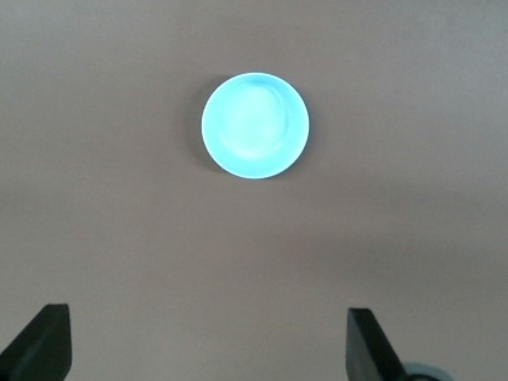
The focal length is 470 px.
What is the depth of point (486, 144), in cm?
58.3
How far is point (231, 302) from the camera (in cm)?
61.1
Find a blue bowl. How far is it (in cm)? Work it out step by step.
Position in the image: (255, 114)
Opposite edges: (202, 126), (308, 126)
Size in pixels = 308 - 202 = 106 px
Physical size ~ 12.0 cm
Distance from the camera = focal length * physical size / size in pixels = 470 * 12.0 / 106 = 53.2 cm
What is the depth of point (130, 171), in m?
0.57
